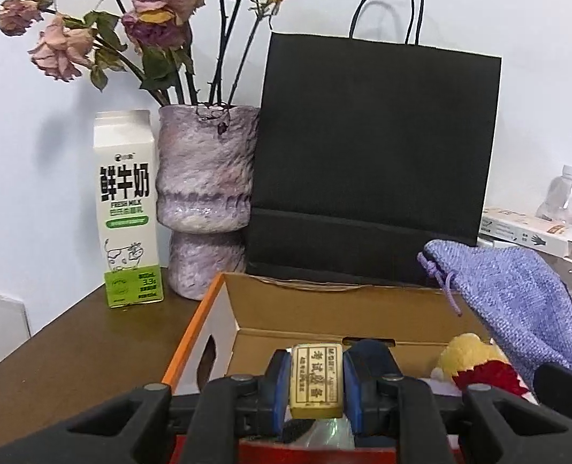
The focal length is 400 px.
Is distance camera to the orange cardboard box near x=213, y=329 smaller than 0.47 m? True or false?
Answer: true
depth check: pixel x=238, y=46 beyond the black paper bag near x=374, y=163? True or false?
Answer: true
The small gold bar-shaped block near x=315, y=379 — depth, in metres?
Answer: About 0.13 m.
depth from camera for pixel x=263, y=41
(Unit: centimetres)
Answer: 50 cm, roughly.
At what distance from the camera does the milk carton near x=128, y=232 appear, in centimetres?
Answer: Somewhere near 44 cm.
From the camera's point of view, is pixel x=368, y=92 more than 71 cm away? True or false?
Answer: false
